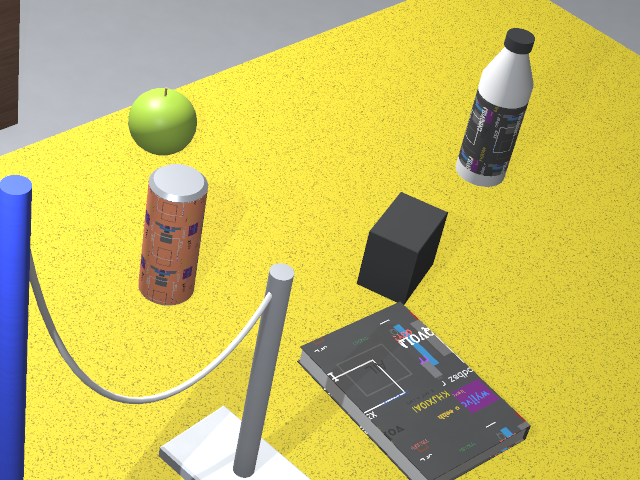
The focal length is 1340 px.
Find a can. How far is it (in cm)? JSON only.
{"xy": [172, 234], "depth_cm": 120.1}
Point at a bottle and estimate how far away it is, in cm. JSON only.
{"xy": [497, 112], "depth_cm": 142.1}
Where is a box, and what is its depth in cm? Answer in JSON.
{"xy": [401, 248], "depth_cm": 127.7}
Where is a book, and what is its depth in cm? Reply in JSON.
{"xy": [413, 395], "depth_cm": 119.9}
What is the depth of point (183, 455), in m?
1.11
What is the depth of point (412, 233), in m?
1.29
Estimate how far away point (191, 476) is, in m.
1.10
